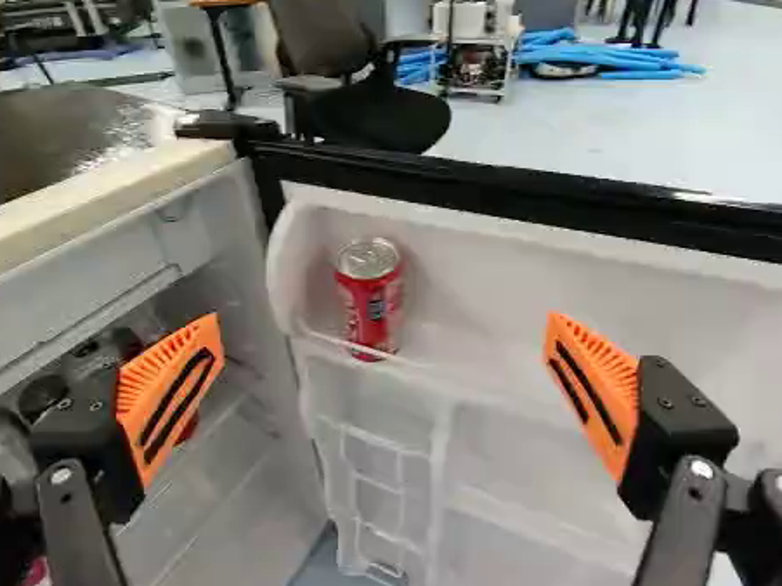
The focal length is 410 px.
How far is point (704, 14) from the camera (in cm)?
552.7
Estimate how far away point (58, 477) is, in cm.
10.1
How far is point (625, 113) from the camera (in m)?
2.62
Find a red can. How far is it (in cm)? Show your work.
Pixel: (368, 264)
Edges: (369, 240), (369, 347)
Apparent size = 347 - 240 = 107 px
True size ≈ 9.3 cm
Distance = focal length · true size / apparent size = 410 · 9.3 / 107 = 35.6 cm
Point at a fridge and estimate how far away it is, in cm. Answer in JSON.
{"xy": [448, 463], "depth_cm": 41.8}
